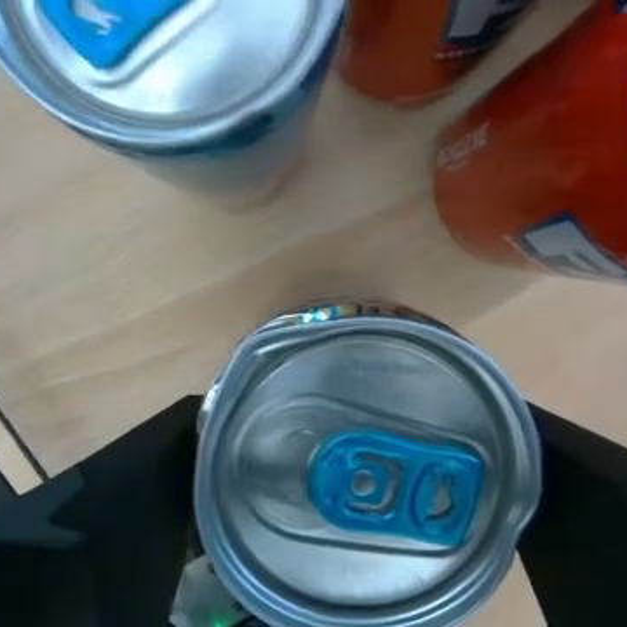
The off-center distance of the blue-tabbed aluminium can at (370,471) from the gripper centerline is 0.2 centimeters to the right.
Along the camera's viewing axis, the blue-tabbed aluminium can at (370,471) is 8.3 centimeters out.
